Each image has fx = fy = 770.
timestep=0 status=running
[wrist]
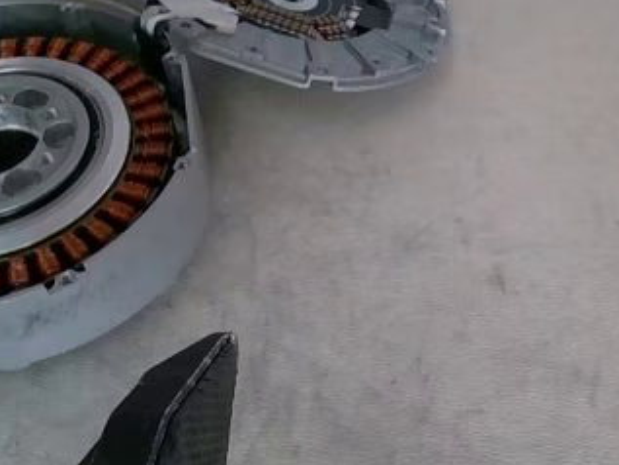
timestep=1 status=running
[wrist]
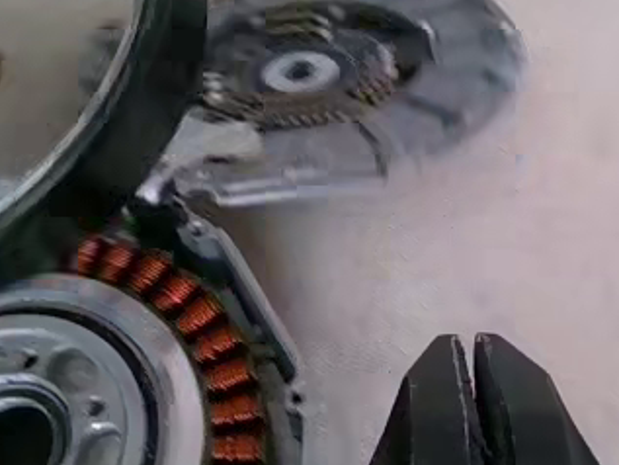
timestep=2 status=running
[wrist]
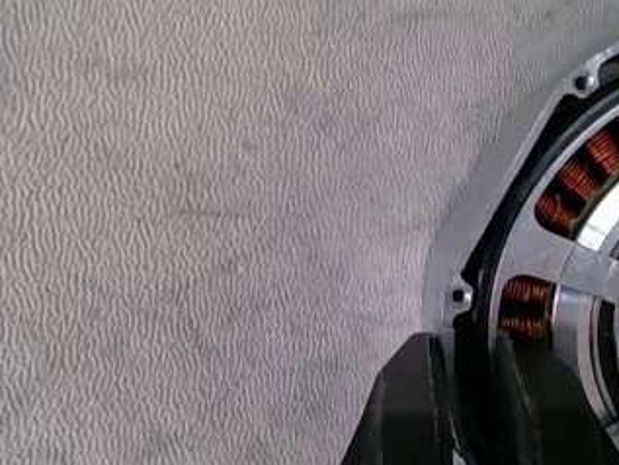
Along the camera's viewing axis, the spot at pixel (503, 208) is 10.2cm out.
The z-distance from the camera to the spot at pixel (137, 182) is 11.6cm.
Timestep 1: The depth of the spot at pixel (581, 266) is 15.9cm.
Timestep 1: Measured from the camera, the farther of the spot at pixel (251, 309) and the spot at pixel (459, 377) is the spot at pixel (251, 309).
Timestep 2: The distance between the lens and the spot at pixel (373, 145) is 12.1cm.
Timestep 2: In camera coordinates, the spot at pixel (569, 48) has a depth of 12.7cm.
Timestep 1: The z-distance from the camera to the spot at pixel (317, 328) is 15.0cm.
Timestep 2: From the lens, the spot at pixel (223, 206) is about 11.8cm away.
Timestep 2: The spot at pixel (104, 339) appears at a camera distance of 11.7cm.
